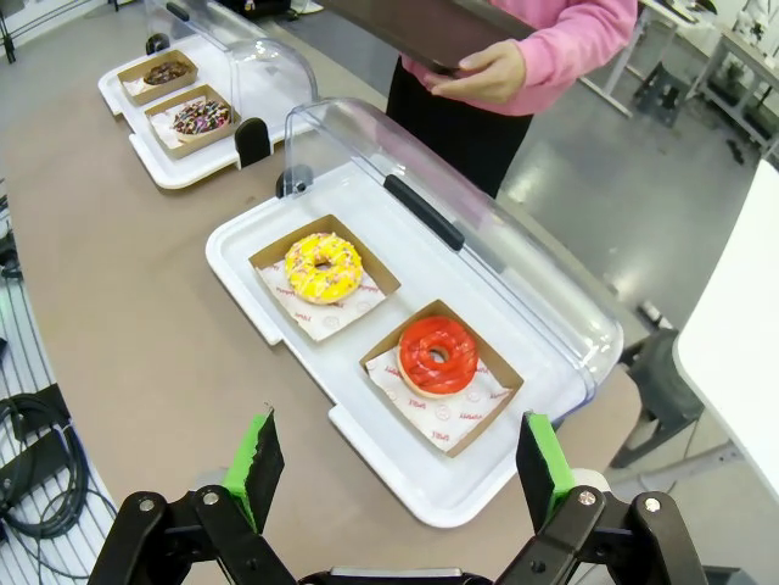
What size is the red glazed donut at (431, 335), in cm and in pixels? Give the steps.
Real size ≈ 8.8 cm
Edges: (399, 357), (477, 357)
Apparent size = 477 − 399 = 78 px
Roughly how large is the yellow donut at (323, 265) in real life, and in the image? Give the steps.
Real size ≈ 9.0 cm
Edges: (291, 285), (356, 252)
Apparent size = √((356 − 291)² + (285 − 252)²) = 73 px
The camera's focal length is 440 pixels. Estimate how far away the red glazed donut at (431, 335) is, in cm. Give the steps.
Depth = focal length × real size / apparent size = 440 × 8.8 / 78 = 49.6 cm
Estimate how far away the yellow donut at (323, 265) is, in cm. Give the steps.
Depth = focal length × real size / apparent size = 440 × 9.0 / 73 = 54.2 cm
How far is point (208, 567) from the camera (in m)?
0.363
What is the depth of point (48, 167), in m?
0.586
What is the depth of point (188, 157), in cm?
61.0
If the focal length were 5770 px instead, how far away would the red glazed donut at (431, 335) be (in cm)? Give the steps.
Depth = focal length × real size / apparent size = 5770 × 8.8 / 78 = 651.0 cm
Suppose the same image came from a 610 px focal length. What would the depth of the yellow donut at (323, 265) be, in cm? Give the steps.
Depth = focal length × real size / apparent size = 610 × 9.0 / 73 = 75.2 cm
